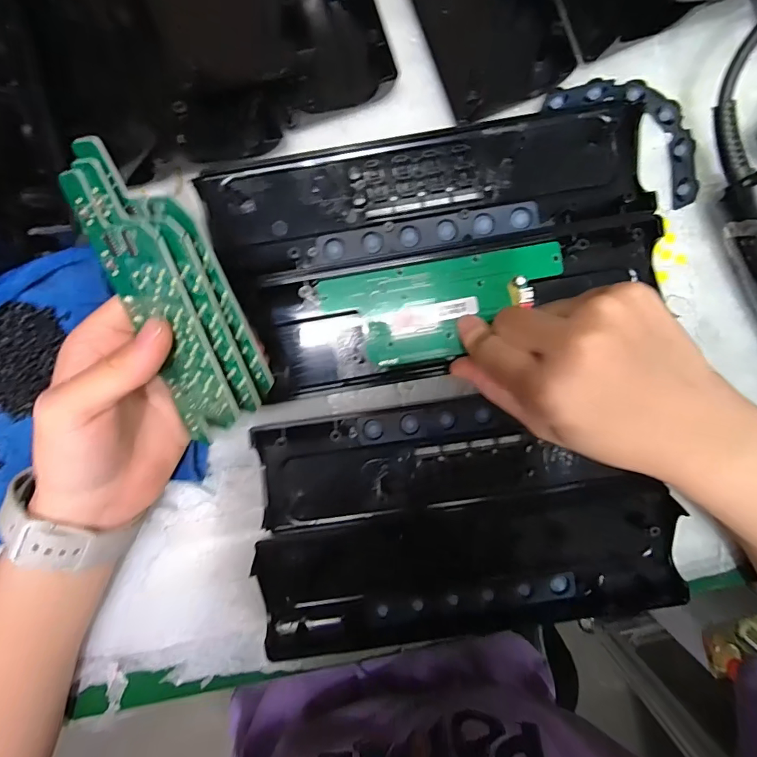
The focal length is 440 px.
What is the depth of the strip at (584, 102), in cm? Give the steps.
Edge pixels: (556, 89), (696, 197)
Actual size ≈ 10.0 cm
Size in the image = √((696 - 556)² + (197 - 89)²) = 177 px
Distance from the camera = focal length · actual size / size in the image = 440 · 10.0 / 177 = 24.9 cm
